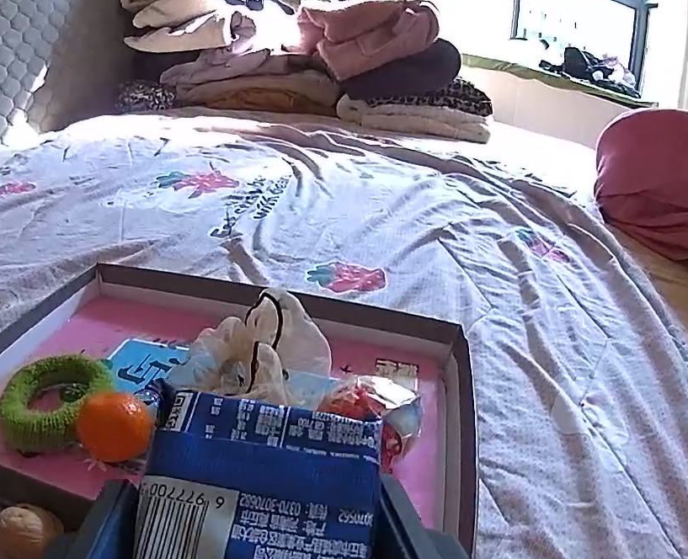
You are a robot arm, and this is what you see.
<question>please estimate depth for the blue snack packet near (260,507)</question>
<answer>approximately 3.7 inches</answer>
<question>please estimate depth for the walnut near (29,529)</question>
<answer>approximately 6.7 inches</answer>
<question>please estimate depth for the spot at pixel (20,476)</question>
<answer>approximately 7.4 inches</answer>
